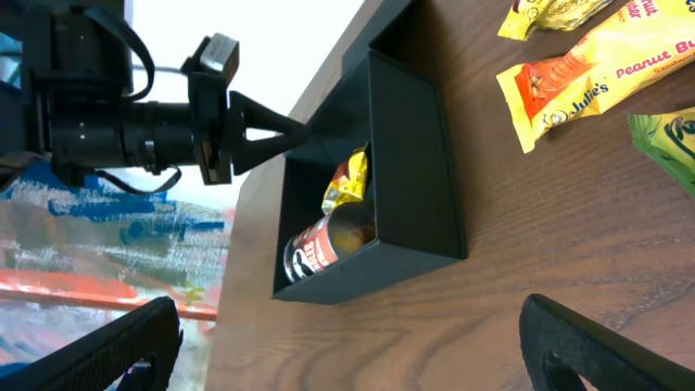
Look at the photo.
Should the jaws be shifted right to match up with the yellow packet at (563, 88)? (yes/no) Yes.
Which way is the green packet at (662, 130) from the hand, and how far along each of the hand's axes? Right: 13.4 cm, up: 3.4 cm, forward: 7.4 cm.
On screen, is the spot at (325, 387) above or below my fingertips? Below.
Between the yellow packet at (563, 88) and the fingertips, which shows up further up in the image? The yellow packet at (563, 88).
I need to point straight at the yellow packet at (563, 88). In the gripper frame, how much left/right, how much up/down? Right: 12.3 cm, up: 4.3 cm.
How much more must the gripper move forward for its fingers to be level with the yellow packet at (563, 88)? 13.4 cm.
